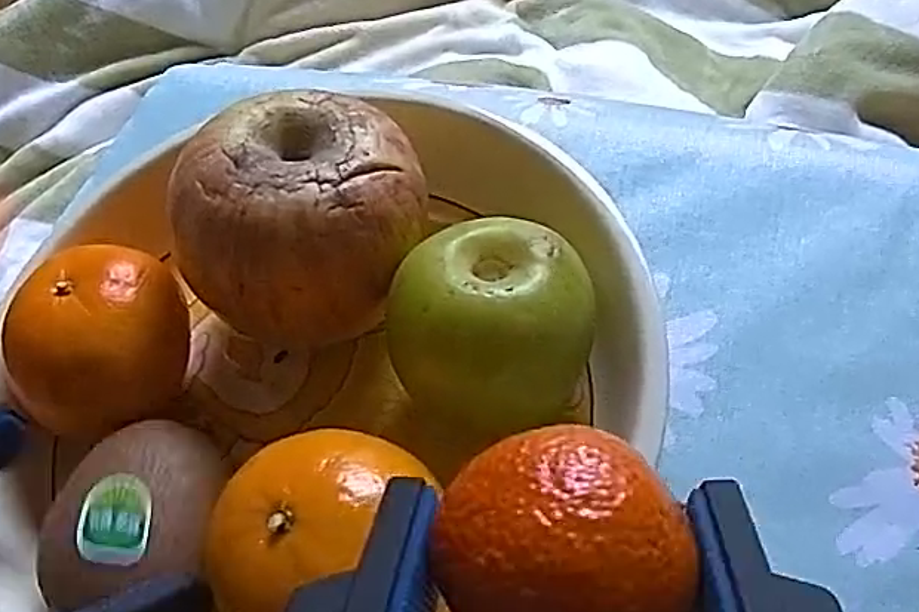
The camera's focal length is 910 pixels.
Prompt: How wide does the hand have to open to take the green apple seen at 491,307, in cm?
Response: 4.8 cm

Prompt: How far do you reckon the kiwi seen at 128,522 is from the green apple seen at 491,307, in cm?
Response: 9.9 cm

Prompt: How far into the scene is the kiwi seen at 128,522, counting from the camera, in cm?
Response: 19.0 cm

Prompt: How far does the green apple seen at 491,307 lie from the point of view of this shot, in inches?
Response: 8.0 in

